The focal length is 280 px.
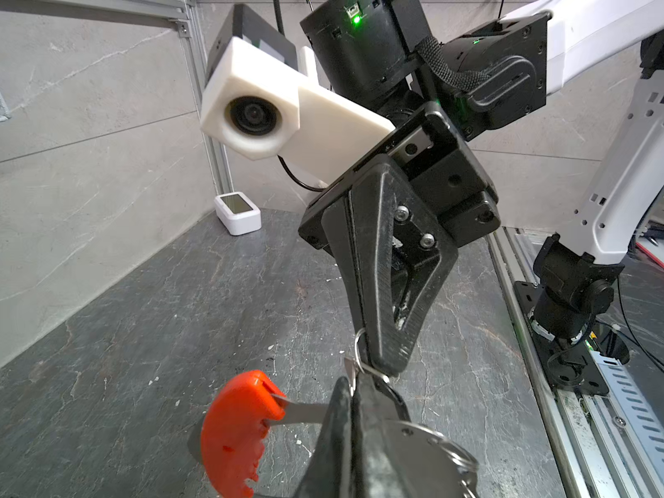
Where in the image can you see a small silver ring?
[360, 345]

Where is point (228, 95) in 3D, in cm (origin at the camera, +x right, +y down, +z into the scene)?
(-3.6, -5.1, 10.0)

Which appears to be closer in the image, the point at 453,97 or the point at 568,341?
the point at 453,97

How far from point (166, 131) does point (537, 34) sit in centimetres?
69.5

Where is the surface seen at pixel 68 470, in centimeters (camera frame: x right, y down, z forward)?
(-26.9, 21.2, 32.2)

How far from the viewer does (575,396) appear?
0.343m

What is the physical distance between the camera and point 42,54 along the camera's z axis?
42.9cm

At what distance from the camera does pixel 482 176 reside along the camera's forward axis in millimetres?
134

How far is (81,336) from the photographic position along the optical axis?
18.08 inches

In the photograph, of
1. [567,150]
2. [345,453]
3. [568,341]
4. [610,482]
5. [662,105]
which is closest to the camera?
[345,453]

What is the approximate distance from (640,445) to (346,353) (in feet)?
1.158

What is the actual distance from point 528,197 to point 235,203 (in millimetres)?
711

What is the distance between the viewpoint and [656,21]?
18.9cm

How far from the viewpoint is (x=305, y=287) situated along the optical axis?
52.8 cm

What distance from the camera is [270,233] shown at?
0.685m

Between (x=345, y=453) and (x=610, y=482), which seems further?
(x=610, y=482)

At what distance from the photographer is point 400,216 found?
13.0 centimetres

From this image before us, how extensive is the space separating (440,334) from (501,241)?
1.092ft
